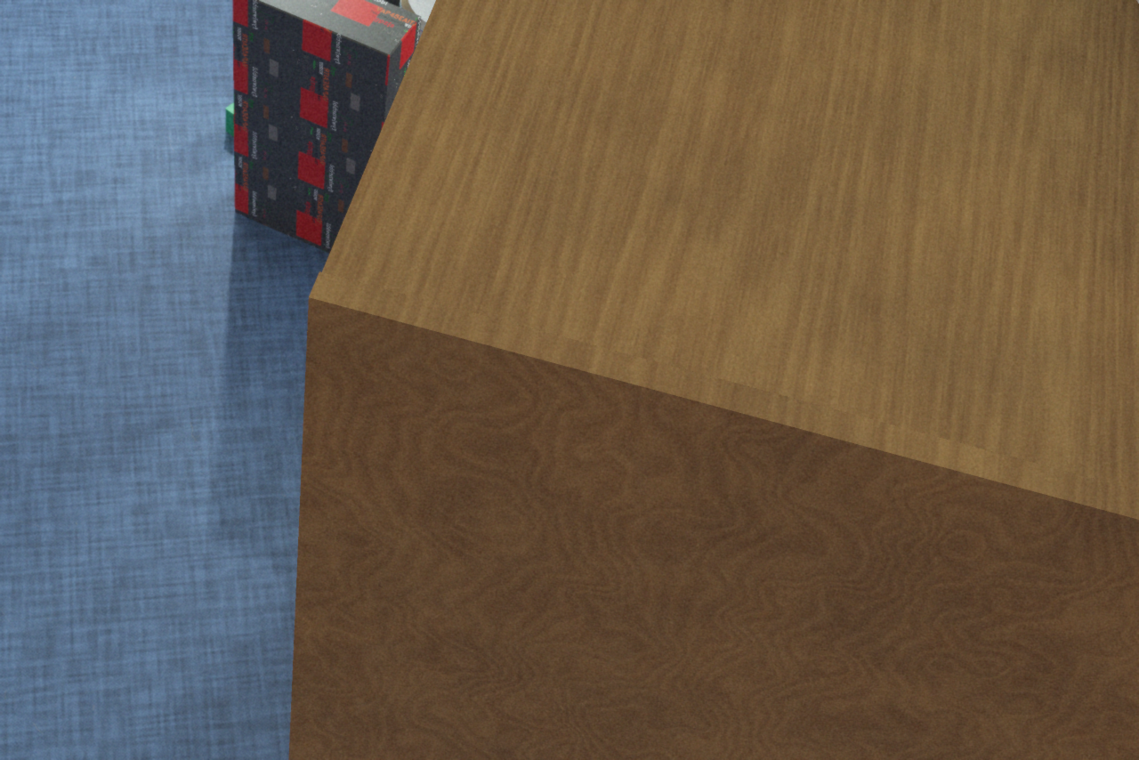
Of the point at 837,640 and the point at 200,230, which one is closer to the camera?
the point at 837,640

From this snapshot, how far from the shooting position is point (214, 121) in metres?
1.125

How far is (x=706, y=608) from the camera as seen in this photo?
480 mm

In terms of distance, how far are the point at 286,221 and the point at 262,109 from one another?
0.091m

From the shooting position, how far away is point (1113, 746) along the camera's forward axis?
491 mm

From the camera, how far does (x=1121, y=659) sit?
1.494 ft

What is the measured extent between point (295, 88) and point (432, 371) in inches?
23.13

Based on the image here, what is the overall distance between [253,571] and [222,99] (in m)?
0.368

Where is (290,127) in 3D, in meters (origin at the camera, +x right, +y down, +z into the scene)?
(-0.165, -0.149, 0.999)

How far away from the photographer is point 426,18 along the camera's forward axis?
1.054 meters

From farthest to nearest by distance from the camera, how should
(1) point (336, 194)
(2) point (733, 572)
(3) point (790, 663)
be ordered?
(1) point (336, 194) → (3) point (790, 663) → (2) point (733, 572)

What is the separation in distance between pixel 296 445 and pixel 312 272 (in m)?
0.132

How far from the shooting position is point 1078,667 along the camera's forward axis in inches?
18.22

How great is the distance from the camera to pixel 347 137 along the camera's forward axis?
38.77 inches

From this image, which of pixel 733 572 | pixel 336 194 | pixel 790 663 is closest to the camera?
pixel 733 572

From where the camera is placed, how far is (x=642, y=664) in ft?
1.681

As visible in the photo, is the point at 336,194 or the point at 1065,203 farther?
the point at 336,194

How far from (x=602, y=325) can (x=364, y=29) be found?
557 millimetres

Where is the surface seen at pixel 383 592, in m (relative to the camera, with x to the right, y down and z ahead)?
(-0.057, 0.064, 0.513)

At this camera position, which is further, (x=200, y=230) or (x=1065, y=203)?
(x=200, y=230)

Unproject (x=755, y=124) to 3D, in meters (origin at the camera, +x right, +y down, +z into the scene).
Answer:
(0.052, -0.072, 0.472)

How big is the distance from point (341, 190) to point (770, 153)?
0.591m

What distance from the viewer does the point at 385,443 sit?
1.481 ft
